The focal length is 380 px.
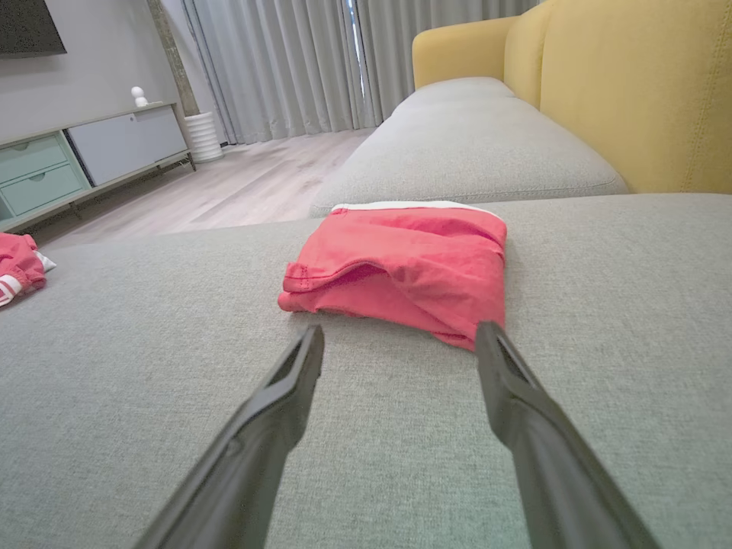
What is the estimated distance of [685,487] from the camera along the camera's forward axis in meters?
0.135

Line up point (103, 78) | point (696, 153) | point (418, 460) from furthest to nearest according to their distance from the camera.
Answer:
point (103, 78) → point (696, 153) → point (418, 460)

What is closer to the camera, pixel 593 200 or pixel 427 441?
pixel 427 441

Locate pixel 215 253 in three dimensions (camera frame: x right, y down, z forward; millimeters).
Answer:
(-161, -22, 418)

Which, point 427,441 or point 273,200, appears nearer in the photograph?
point 427,441

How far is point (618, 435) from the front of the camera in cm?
15.9

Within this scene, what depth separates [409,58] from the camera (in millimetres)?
3386

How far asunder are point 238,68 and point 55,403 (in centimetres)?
412.8

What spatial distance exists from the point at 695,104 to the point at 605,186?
14.7 centimetres

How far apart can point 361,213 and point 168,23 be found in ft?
12.461

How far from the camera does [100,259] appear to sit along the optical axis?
0.477 meters

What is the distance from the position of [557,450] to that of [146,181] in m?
3.520

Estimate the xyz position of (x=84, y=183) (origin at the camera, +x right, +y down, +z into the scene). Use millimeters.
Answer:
(-1565, -504, 2205)

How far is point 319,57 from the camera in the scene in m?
3.544

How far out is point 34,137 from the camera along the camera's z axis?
1.957m

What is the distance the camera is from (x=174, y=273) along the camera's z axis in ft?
1.260

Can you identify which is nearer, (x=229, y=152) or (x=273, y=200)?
(x=273, y=200)

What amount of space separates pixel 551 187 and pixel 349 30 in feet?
11.347

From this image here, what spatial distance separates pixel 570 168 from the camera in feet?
1.982

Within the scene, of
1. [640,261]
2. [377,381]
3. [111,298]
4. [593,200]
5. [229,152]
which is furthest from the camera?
[229,152]

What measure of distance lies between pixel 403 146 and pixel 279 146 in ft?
9.585

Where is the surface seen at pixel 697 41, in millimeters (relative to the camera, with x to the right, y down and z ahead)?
(424, -301, 454)

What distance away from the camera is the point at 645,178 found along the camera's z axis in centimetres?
57.2
